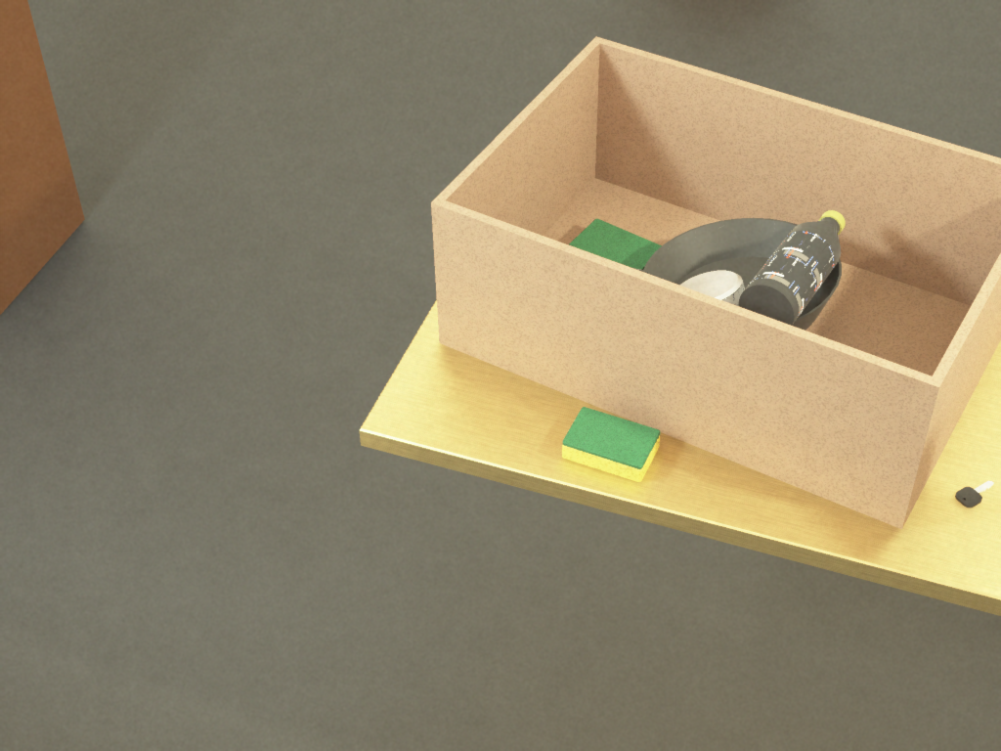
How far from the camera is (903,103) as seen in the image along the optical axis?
3.355 meters

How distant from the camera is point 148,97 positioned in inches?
134.35

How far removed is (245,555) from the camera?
2.478m

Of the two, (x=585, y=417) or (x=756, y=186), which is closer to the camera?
(x=585, y=417)

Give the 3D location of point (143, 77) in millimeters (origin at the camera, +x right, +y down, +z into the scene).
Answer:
(-809, -674, 3468)

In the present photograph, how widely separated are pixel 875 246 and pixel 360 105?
5.531ft

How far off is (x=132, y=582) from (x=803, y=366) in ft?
4.200

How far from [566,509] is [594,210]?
0.640 m

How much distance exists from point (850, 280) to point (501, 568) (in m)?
0.787

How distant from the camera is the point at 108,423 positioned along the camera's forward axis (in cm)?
269.4

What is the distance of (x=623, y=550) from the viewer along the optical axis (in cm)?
247.6

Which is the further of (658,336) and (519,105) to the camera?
(519,105)

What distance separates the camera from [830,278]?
1839 millimetres

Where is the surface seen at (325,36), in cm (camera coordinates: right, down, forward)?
(-41.0, -79.2, 358.0)

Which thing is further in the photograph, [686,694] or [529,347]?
[686,694]

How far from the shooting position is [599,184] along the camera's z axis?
6.960 feet

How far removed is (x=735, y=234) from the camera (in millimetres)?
1939
